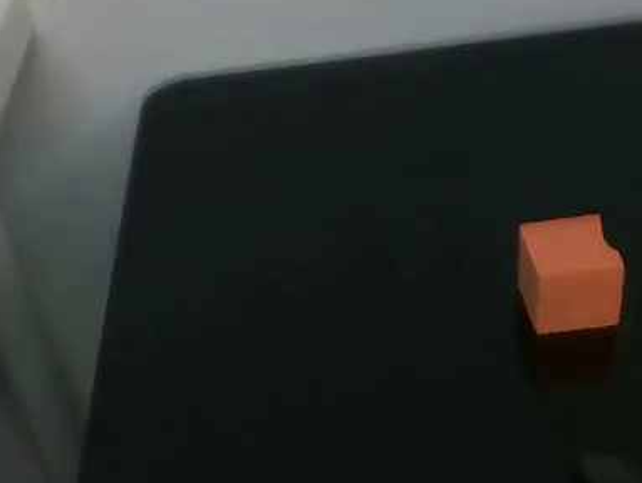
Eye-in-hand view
**The spot at [41, 44] closer than the spot at [473, 332]?**
no

**Point to an orange cube, then give the depth in inches.**
[572, 274], 17 inches

